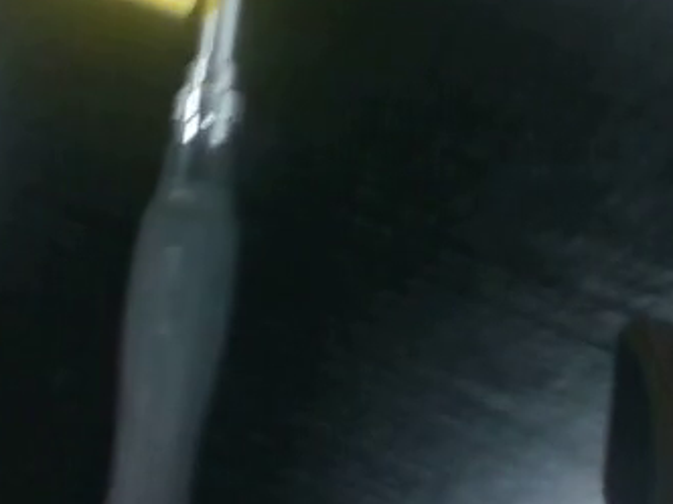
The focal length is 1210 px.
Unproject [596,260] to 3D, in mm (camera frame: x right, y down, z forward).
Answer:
(62, 2, 292)

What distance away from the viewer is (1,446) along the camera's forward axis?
0.291 metres

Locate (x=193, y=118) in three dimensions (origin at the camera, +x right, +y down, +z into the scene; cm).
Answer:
(-3.4, -3.2, 28.8)

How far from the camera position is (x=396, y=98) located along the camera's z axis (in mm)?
291

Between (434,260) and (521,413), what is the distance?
42mm

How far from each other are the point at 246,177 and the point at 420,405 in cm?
6.8

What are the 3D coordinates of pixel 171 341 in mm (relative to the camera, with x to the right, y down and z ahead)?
(-37, 20, 277)

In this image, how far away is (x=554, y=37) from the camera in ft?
0.957

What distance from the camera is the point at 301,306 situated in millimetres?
292

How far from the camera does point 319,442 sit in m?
0.292

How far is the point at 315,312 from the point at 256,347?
16 mm

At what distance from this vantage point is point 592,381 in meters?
0.292

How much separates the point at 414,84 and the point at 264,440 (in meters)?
0.092

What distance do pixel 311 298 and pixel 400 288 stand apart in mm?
21

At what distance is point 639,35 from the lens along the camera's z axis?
292mm

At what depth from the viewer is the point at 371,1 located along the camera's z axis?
11.46 inches

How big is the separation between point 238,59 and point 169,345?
0.231 feet

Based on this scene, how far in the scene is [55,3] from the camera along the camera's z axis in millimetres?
291
